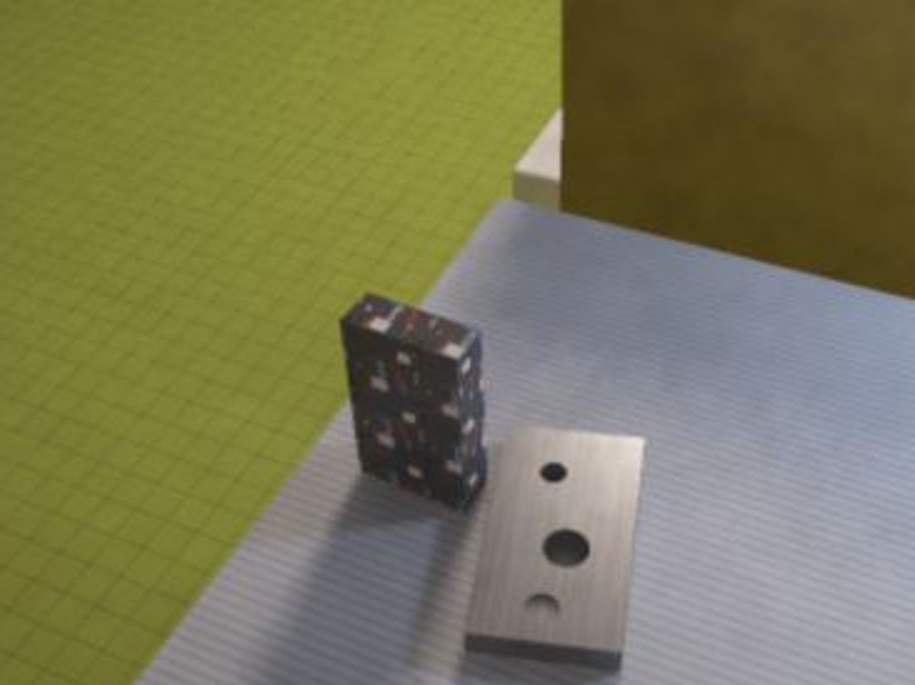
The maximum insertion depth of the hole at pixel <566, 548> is 15 mm.
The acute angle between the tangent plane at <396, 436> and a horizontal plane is 90 deg.
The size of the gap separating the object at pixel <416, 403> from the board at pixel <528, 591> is 9 mm.
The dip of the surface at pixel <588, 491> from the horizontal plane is 0 deg.
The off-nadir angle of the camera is 47 deg.
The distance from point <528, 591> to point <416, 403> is 137 mm.
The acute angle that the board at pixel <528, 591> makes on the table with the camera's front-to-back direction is 13 deg.
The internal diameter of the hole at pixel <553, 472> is 19 mm.
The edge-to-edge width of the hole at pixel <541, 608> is 23 mm.
